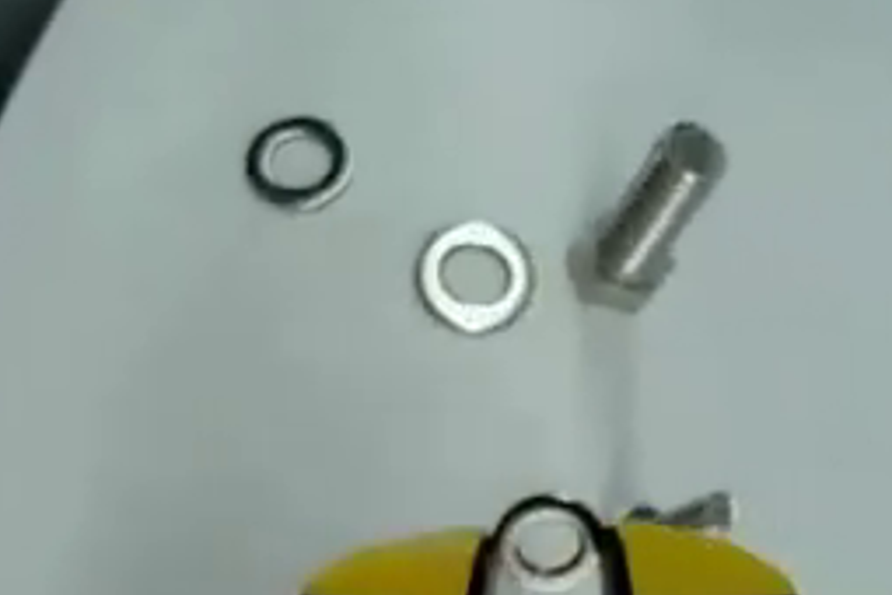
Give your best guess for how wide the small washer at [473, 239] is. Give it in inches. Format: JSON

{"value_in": 1.4}

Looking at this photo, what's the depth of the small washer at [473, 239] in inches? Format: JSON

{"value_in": 9.3}

